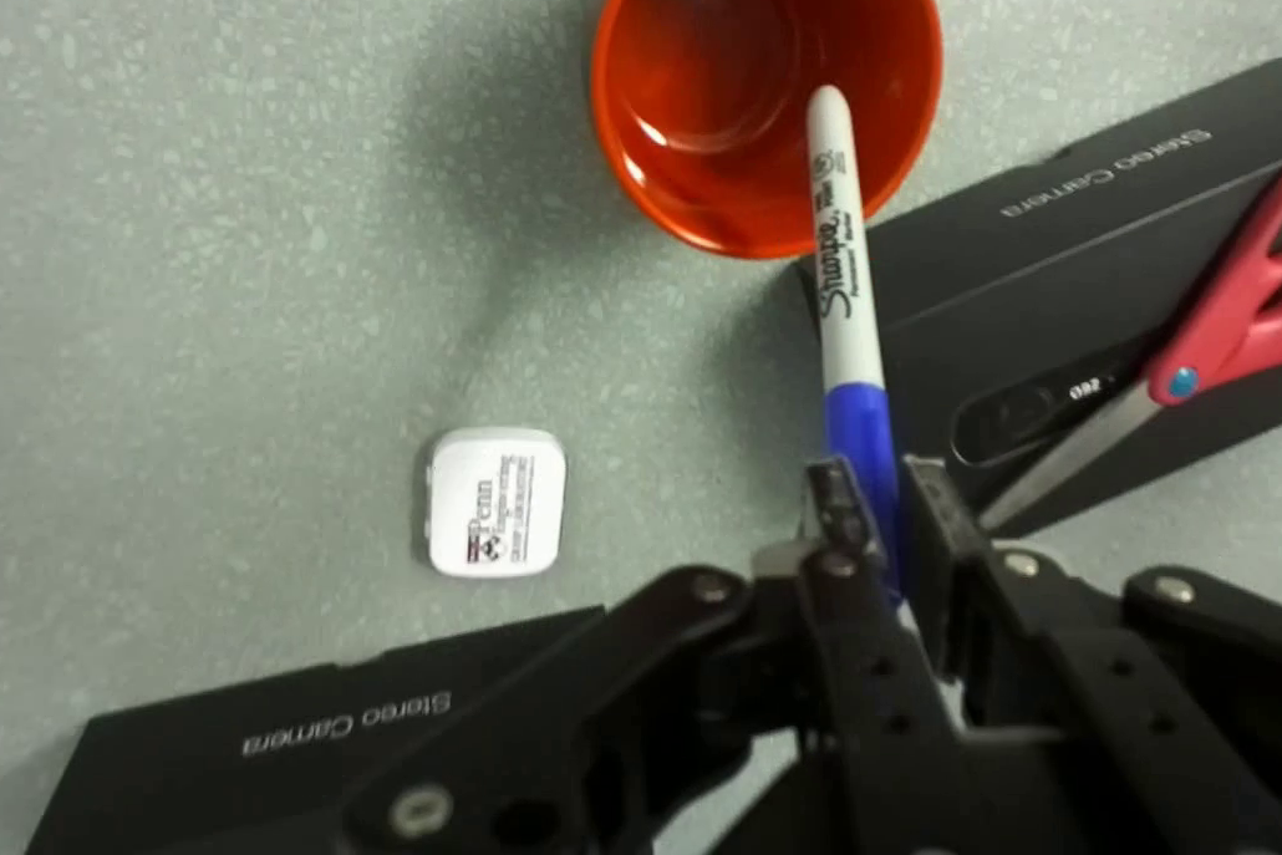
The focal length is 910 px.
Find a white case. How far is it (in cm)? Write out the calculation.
Position in the image: (495, 503)
Edge pixels: (428, 501), (563, 504)
Span in pixels = √((563 - 428)² + (504 - 501)²) = 135 px
Physical span ≈ 4.9 cm
Distance = focal length × physical span / span in pixels = 910 × 4.9 / 135 = 33.0 cm
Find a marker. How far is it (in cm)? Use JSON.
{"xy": [845, 259], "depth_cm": 19.7}
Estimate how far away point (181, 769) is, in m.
0.326
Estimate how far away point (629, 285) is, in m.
0.329
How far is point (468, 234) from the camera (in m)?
0.308
